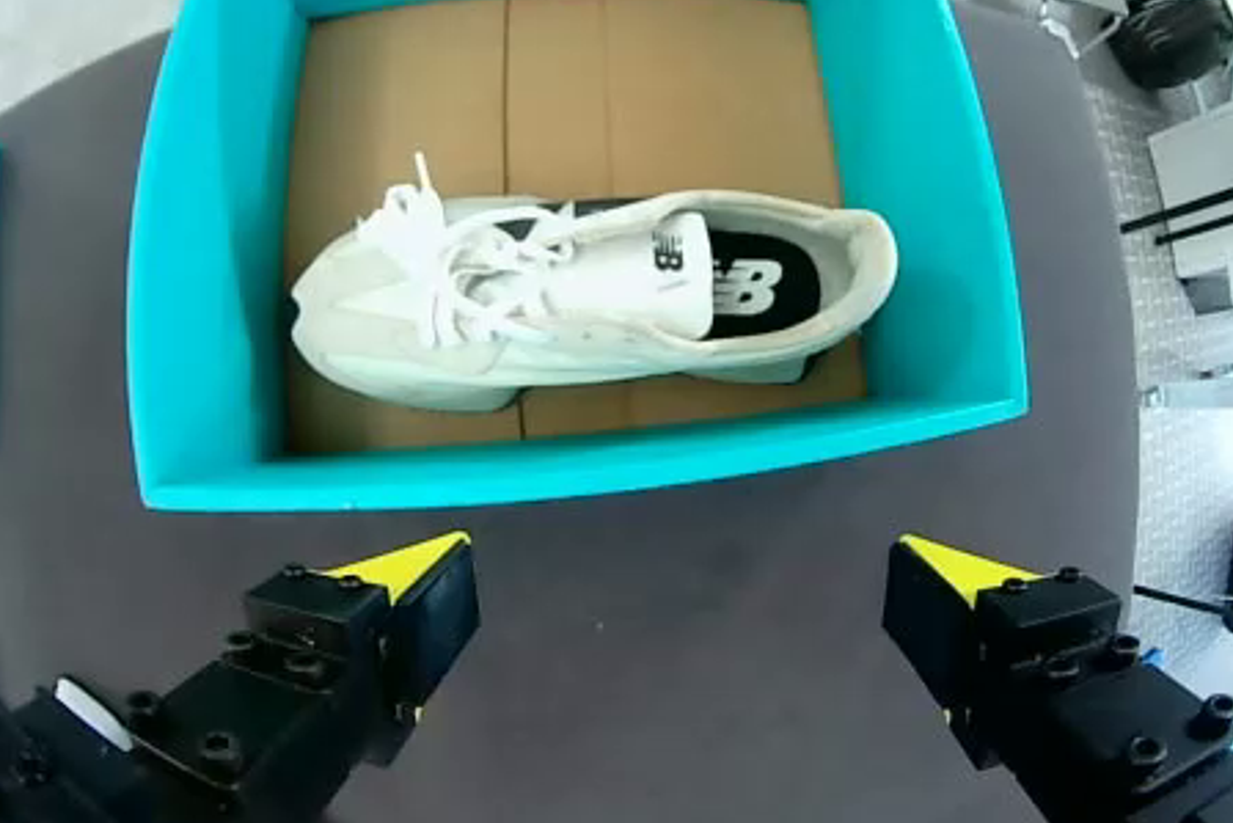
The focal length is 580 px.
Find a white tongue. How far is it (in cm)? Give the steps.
Position in the image: (642, 276)
Edges: (549, 275), (711, 275)
Size in the image = 711 - 549 = 162 px
Actual size ≈ 6.5 cm
Depth = focal length * actual size / size in the image = 580 * 6.5 / 162 = 23.3 cm
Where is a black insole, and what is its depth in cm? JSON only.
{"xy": [766, 279], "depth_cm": 27.6}
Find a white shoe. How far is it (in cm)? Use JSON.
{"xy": [447, 306], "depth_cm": 22.3}
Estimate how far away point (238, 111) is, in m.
0.22
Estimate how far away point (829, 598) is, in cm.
34.0
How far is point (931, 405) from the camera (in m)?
0.26
